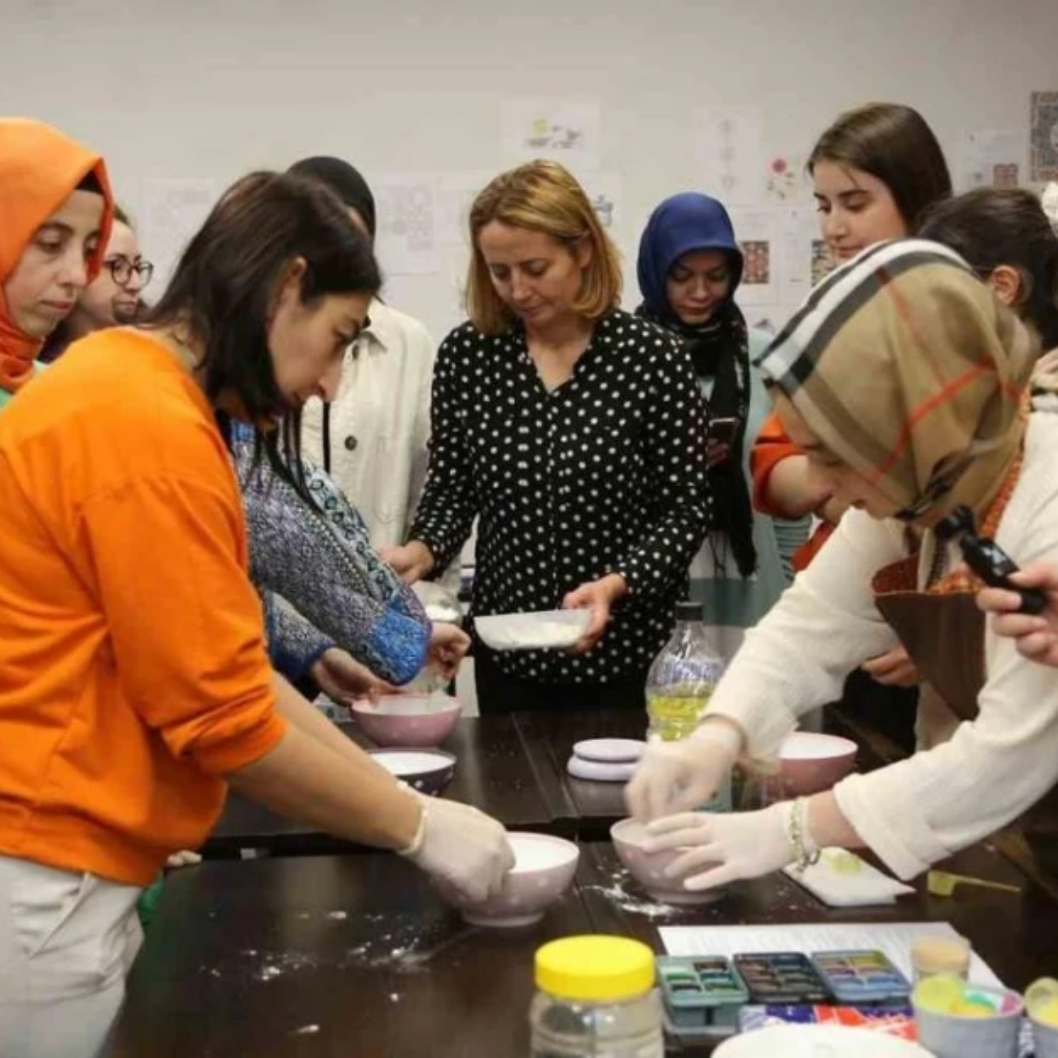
Actual length of the white ceramic bowl at [525, 884], please.
=> 0.13 m
How wide does the hand have to open to take the clear plastic bottle at [684, 686]?
=> 0.09 m
Which is closer: the white ceramic bowl at [525, 884], the clear plastic bottle at [684, 686]?
=> The white ceramic bowl
